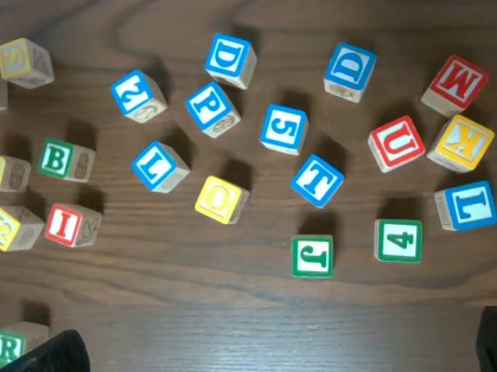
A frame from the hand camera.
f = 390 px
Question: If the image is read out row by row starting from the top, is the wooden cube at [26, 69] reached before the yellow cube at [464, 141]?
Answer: yes

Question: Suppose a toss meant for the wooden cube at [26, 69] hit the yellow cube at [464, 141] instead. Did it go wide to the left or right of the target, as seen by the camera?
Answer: right

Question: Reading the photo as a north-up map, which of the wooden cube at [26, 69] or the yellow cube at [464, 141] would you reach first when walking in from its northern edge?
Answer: the wooden cube

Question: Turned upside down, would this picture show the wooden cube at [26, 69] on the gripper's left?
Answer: no

